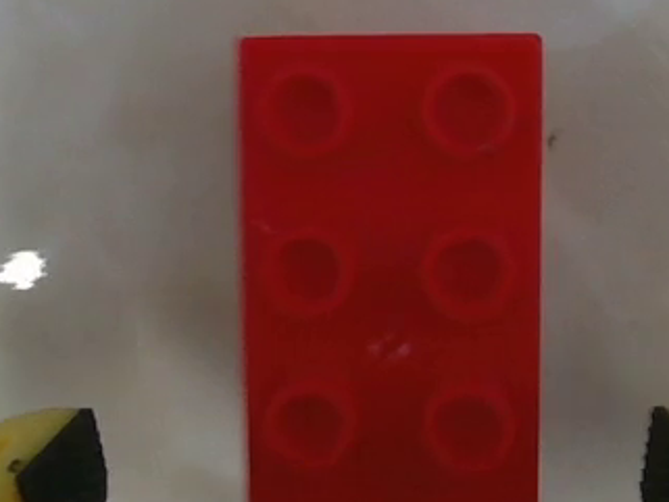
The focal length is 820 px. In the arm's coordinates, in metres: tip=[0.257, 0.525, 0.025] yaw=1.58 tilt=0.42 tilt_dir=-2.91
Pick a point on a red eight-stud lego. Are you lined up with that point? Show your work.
Red eight-stud lego: at (390, 319)
Where the gripper would land: (376, 449)
Error right in the image: about 0.002 m
Error up in the image: about 0.017 m
Image right, in the arm's axes = (cos(yaw), sin(yaw)) = (cos(1.58), sin(1.58)) = (-0.009, 1.000)
Image up, in the arm's axes = (-sin(yaw), cos(yaw)) = (-1.000, -0.009)
Move = error right * image right + error up * image up = 0.002 * (-0.009, 1.000) + 0.017 * (-1.000, -0.009) = (-0.017, 0.002) m
New position = tip + move = (0.257, 0.525) + (-0.017, 0.002) = (0.240, 0.527) m
Distance to move = sqrt((-0.017)^2 + 0.002^2) = 0.017 m
Lined up (within 0.02 m)? 0.017 < 0.02, so yes
